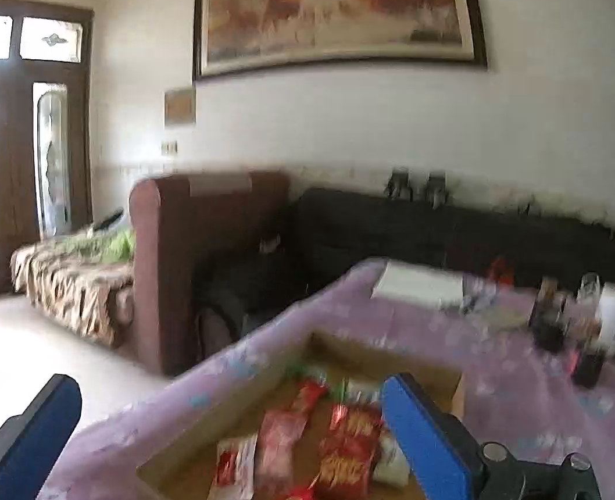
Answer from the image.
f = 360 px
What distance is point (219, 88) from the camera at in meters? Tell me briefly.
2.25 meters or so.
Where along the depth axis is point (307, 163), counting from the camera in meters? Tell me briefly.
Somewhere near 2.09 meters.
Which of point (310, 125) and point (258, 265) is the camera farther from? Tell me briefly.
It's point (310, 125).
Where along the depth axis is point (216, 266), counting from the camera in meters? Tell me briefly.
It's about 1.54 meters away.
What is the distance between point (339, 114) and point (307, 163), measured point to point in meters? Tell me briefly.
Straight line: 0.35 meters.
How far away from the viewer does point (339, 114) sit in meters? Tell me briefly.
Estimated at 1.96 meters.
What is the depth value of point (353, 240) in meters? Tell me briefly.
Looks like 1.76 meters.
